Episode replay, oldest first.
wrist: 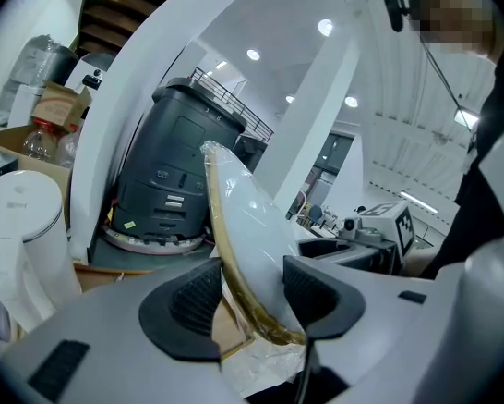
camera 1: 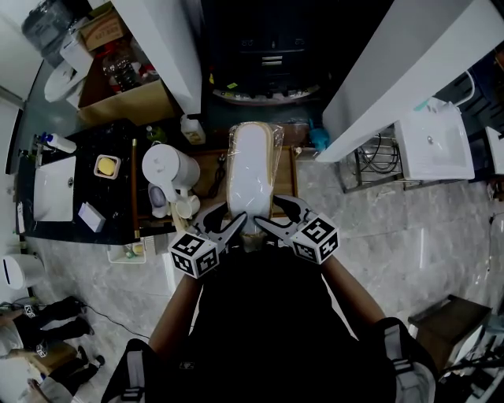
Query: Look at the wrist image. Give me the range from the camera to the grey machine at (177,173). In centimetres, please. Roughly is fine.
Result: 69
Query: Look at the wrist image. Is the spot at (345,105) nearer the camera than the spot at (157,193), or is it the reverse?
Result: spot at (157,193)
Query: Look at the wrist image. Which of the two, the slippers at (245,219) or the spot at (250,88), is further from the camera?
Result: spot at (250,88)
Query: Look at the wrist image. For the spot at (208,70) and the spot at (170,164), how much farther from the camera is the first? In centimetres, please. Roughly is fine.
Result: 298
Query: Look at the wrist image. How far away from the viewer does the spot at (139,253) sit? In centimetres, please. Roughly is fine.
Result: 68
